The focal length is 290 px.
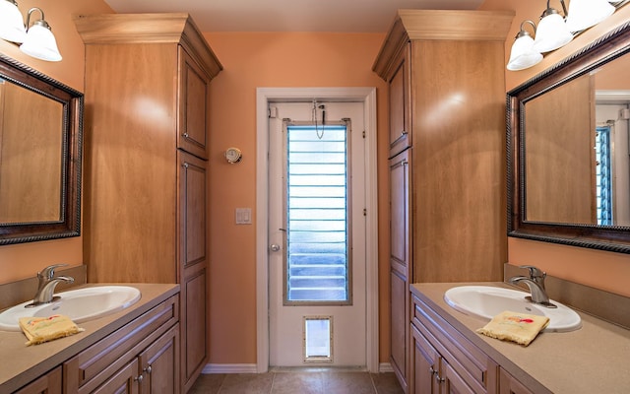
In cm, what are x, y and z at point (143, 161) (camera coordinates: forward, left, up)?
(172, 102, 21)

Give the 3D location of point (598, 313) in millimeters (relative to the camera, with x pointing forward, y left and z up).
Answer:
(1133, -1106, -454)

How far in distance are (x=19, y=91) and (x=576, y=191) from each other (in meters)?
2.52

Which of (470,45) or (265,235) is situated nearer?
(470,45)

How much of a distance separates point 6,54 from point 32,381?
54.6 inches

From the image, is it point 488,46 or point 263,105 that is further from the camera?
point 263,105

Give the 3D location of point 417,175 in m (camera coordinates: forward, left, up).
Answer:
(1.66, -0.59, 0.12)

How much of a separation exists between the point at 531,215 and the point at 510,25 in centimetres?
110

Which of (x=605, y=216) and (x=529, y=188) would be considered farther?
(x=529, y=188)

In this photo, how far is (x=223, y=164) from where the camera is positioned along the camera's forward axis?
2219mm

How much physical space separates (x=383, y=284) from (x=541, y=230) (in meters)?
1.09

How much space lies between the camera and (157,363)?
1.49m

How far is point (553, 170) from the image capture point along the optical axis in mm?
1367

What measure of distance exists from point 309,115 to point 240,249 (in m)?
1.17

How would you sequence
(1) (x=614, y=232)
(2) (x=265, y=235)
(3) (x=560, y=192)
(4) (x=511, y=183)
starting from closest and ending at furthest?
(1) (x=614, y=232), (3) (x=560, y=192), (4) (x=511, y=183), (2) (x=265, y=235)

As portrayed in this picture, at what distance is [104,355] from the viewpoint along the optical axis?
3.68 feet

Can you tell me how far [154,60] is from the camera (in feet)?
5.66

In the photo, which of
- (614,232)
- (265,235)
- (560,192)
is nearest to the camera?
(614,232)

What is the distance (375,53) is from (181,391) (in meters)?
2.62

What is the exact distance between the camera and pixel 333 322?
7.41 feet

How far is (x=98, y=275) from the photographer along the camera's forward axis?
170 centimetres

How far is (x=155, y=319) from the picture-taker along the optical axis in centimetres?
147

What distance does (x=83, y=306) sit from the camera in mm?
1446
